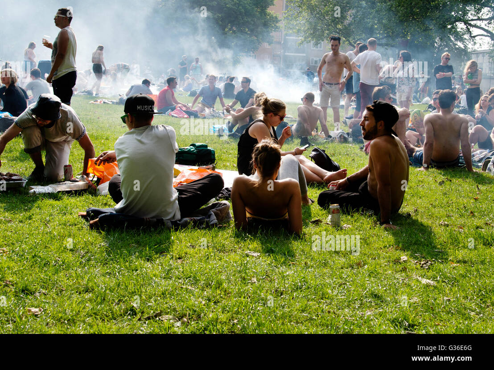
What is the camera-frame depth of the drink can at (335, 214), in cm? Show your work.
Edge pixels: (334, 204), (335, 227)
Real size parallel to the image plane ≈ 27.0 cm
Apparent size = √((335 − 334)² + (227 − 204)²) = 23 px
Focal length ≈ 430 px
Depth = focal length × real size / apparent size = 430 × 27.0 / 23 = 504.8 cm
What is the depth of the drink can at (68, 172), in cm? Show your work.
Edge pixels: (67, 164), (69, 180)
Real size parallel to the image plane ≈ 24.7 cm
Apparent size = √((69 − 67)² + (180 − 164)²) = 16 px
Depth = focal length × real size / apparent size = 430 × 24.7 / 16 = 663.8 cm
